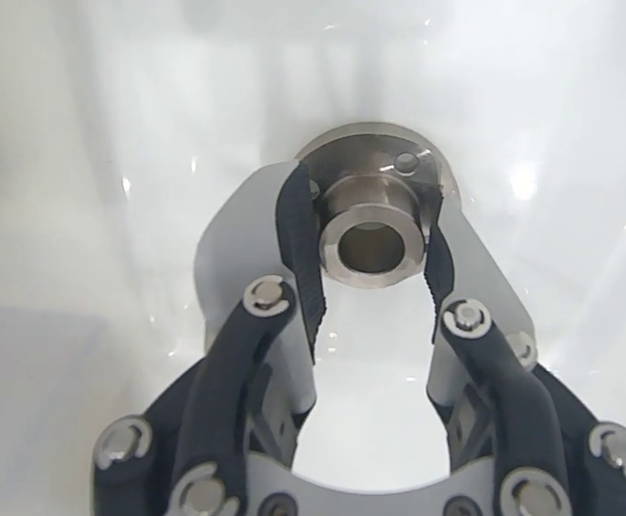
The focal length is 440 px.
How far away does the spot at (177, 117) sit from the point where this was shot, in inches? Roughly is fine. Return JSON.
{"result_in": 5}
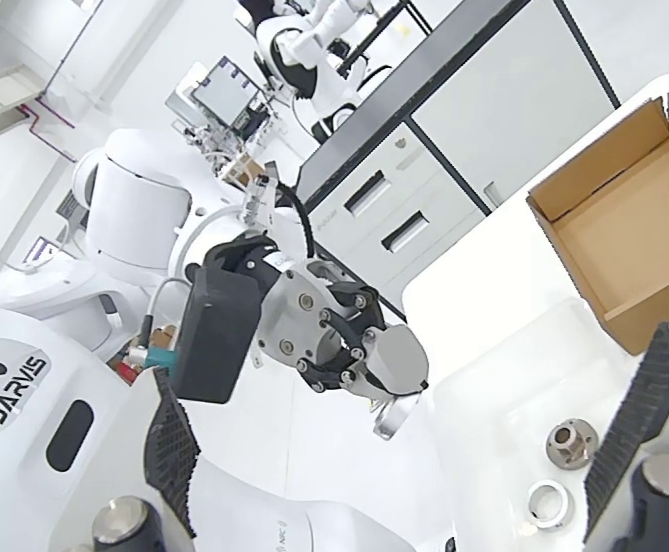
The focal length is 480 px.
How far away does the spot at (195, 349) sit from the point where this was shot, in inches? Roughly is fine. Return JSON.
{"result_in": 10}
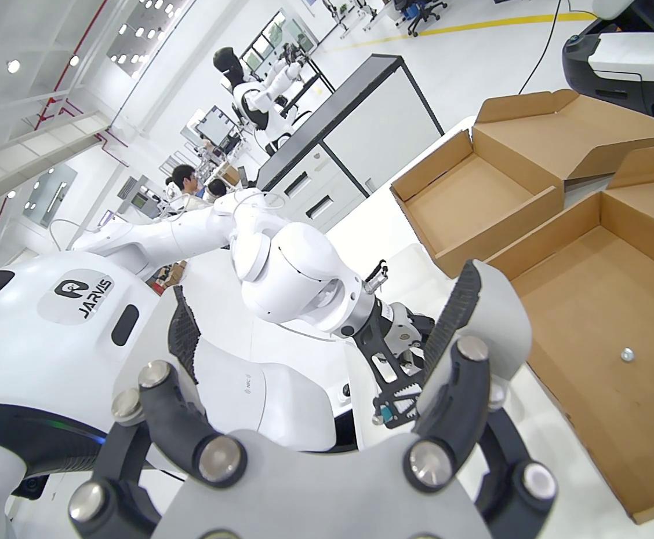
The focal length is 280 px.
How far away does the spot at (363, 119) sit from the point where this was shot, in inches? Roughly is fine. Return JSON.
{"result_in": 36}
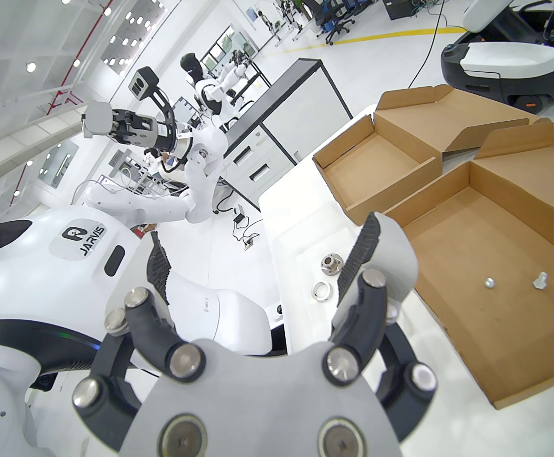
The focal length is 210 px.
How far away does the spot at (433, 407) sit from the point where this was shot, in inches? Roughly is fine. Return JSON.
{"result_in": 10}
